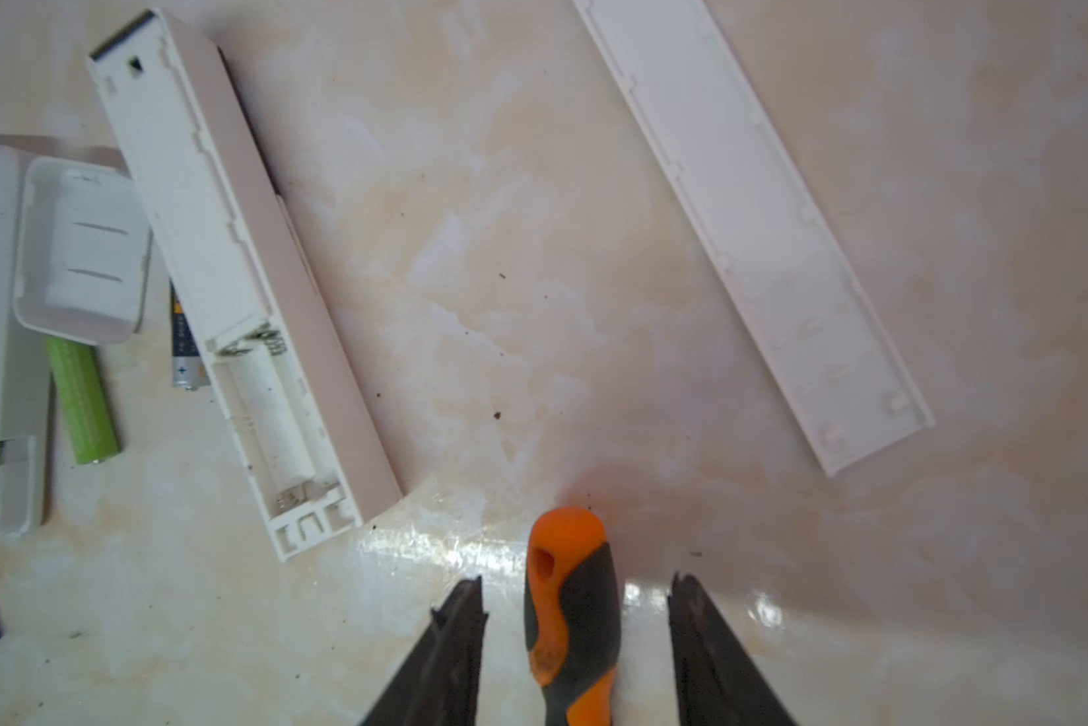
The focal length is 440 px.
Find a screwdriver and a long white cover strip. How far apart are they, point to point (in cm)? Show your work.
Screwdriver: pixel (572, 588), depth ≈ 10.9 cm
Long white cover strip: pixel (836, 365), depth ≈ 11.7 cm
Offset in the image plane ≈ 8.6 cm
Depth offset = 11.7 − 10.9 = 0.8 cm
Distance = √(offset in the image plane² + depth offset²) = √(8.6² + 0.8²) = 8.6 cm
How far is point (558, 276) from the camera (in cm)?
13.1
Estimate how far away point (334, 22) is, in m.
0.14
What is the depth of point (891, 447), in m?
0.12
